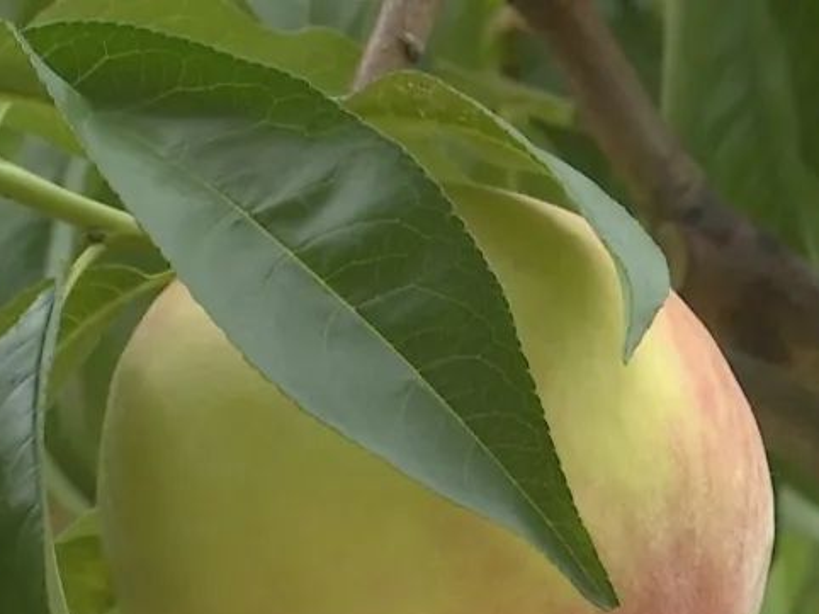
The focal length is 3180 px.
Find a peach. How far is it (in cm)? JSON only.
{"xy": [423, 577], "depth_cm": 37.7}
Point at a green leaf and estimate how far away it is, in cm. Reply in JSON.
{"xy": [43, 591], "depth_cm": 36.8}
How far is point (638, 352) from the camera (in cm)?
39.5
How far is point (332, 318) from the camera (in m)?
0.348
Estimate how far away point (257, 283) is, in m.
0.349
